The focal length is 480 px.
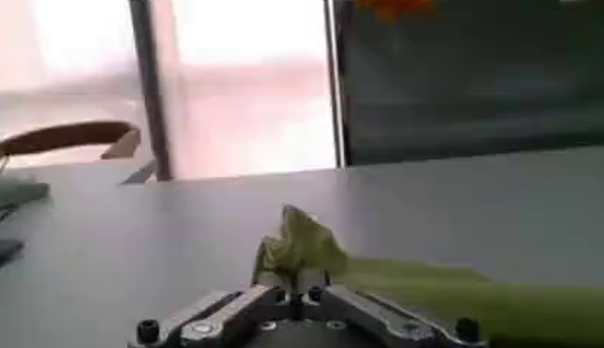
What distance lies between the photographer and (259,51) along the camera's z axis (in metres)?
1.77

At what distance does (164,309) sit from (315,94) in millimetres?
1498

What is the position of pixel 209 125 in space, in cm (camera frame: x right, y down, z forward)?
(-36.3, -19.2, 186.1)

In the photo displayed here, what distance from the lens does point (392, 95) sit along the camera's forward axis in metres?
1.58

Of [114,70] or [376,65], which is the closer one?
[376,65]

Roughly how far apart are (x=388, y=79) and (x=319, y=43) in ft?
1.03

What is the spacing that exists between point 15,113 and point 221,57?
931 millimetres

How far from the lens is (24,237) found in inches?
20.50

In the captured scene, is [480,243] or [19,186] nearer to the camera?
[480,243]

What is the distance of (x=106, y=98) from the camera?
1.89 metres

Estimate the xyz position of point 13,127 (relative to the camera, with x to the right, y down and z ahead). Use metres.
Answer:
(-1.224, -0.195, 1.944)

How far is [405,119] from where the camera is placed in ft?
4.51

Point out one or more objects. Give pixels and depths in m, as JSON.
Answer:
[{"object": "table", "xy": [88, 265], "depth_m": 0.431}]

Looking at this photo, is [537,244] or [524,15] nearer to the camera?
[537,244]

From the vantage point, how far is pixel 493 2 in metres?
1.49

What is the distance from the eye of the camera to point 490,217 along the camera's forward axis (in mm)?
465

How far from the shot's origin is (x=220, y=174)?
190.8cm

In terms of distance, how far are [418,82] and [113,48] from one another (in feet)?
3.82
